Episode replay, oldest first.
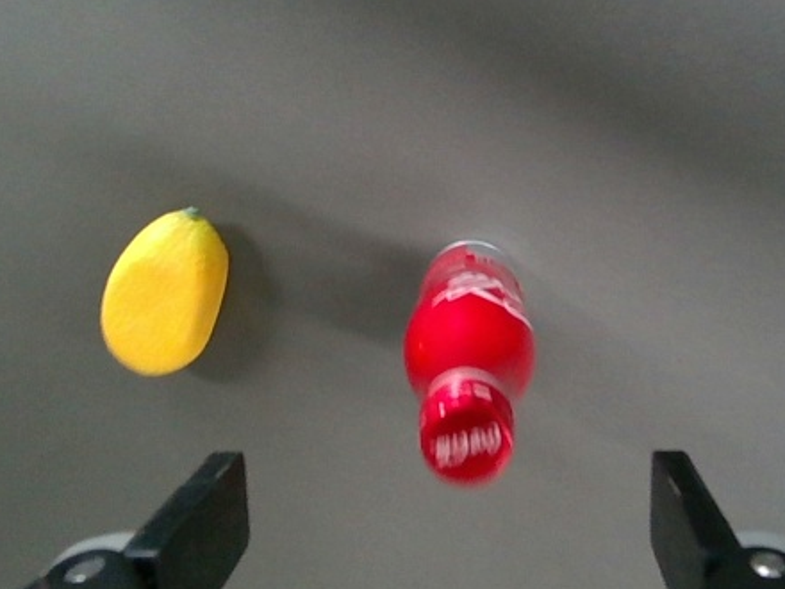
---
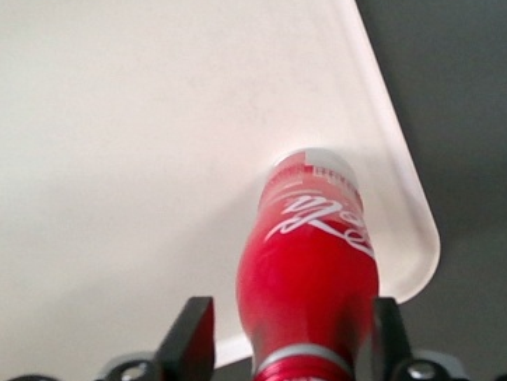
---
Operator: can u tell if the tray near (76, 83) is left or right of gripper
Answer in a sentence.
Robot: With the gripper as reference, the tray near (76, 83) sits to the left.
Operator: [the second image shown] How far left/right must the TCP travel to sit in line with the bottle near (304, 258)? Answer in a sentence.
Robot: The side offset from the fingertips to the bottle near (304, 258) works out to 0.005 m to the right.
